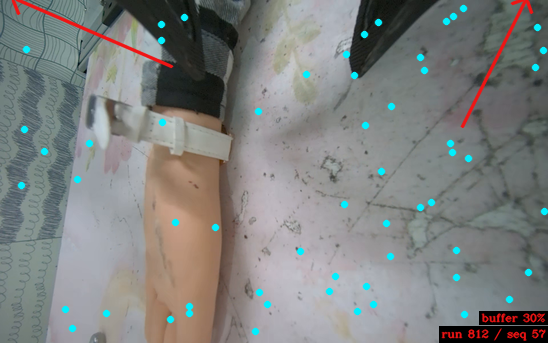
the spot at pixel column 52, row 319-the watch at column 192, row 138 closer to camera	watch at column 192, row 138
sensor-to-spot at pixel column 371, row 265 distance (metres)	0.085
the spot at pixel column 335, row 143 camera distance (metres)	0.100
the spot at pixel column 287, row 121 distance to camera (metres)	0.118
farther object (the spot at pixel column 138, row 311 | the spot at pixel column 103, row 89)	spot at pixel column 103, row 89
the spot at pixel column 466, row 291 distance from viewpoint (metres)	0.068
